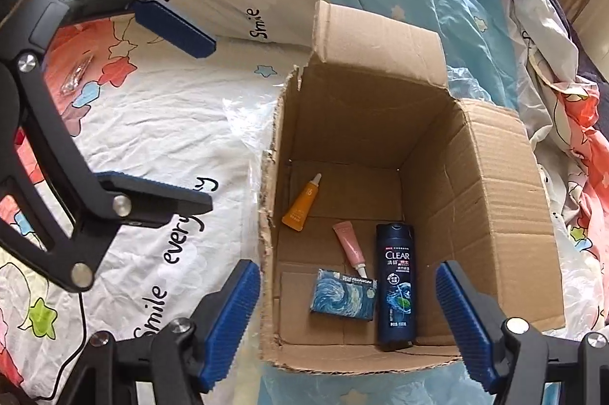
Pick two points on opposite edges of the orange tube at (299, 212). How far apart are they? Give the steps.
Actual size ≈ 5.8 cm
Endpoints: (289, 227), (318, 187)
Size in the image = sqrt((318 - 289)^2 + (227 - 187)^2) = 49 px
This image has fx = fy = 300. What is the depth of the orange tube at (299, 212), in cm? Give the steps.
Depth = focal length * actual size / size in the image = 300 * 5.8 / 49 = 35.5 cm
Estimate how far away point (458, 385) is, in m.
0.26
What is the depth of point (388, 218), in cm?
37.0
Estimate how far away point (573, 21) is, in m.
0.99
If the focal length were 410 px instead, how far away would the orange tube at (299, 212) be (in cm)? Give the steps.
Depth = focal length * actual size / size in the image = 410 * 5.8 / 49 = 48.5 cm
